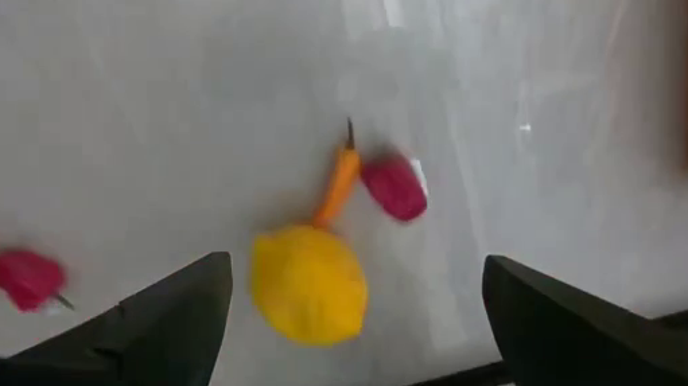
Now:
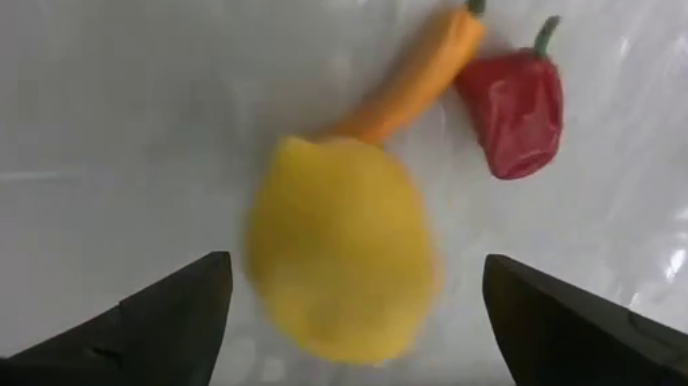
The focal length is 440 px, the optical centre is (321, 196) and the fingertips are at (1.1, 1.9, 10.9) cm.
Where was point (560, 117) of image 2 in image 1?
[419, 185]
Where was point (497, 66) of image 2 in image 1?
[370, 171]
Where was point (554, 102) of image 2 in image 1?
[408, 180]
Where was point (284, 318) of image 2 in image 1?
[281, 327]
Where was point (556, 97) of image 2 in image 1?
[409, 177]
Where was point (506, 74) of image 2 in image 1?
[376, 173]
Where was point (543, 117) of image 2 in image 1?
[408, 188]
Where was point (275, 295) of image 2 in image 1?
[270, 316]
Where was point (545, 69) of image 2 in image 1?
[394, 166]
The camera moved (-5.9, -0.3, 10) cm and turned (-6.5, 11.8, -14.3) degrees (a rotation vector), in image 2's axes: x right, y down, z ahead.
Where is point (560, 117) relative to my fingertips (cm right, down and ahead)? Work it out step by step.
In image 1: (419, 185)
Lens distortion: small
With the camera's turn undone = (419, 185) rotated by (6.5, -11.8, 14.3) degrees = (334, 149)
Disparity in x = 334 - 560 = -226 px
Pixels from centre = 334 - 321 = 13 px
Depth = (focal length * move right - pixels from centre * move ahead) / disparity = (440 * (-5.9) - 13 * 10) / (-226) = (-2596 - 130) / (-226) = -2726 / (-226) = 12.1 cm
Right of the camera = (x - centre x) * depth / focal length = (560 - 321) * 12.1 / 440 = 6.6 cm
Down from the camera = (y - centre y) * depth / focal length = (117 - 196) * 12.1 / 440 = -2.2 cm
From the fingertips = (right, down, depth) - fingertips = (6.6, -2.2, 12.1) - (1.1, 1.9, 10.9) = (5.5, -4.1, 1.2) cm
If I closed now, would that point be between the fingertips? no
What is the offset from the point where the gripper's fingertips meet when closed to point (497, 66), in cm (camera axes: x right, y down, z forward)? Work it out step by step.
In image 1: (370, 171)
Lens distortion: small
With the camera's turn undone = (370, 171) rotated by (6.5, -11.8, 14.3) degrees = (291, 123)
Disparity in x = 291 - 497 = -206 px
Pixels from centre = 291 - 321 = -30 px
Depth = (focal length * move right - pixels from centre * move ahead) / disparity = (440 * (-5.9) - (-30) * 10) / (-206) = (-2596 - (-300)) / (-206) = -2296 / (-206) = 11.1 cm
Right of the camera = (x - centre x) * depth / focal length = (497 - 321) * 11.1 / 440 = 4.4 cm
Down from the camera = (y - centre y) * depth / focal length = (66 - 196) * 11.1 / 440 = -3.3 cm
From the fingertips = (right, down, depth) - fingertips = (4.4, -3.3, 11.1) - (1.1, 1.9, 10.9) = (3.3, -5.2, 0.2) cm
If I closed now, would that point be between the fingertips? no
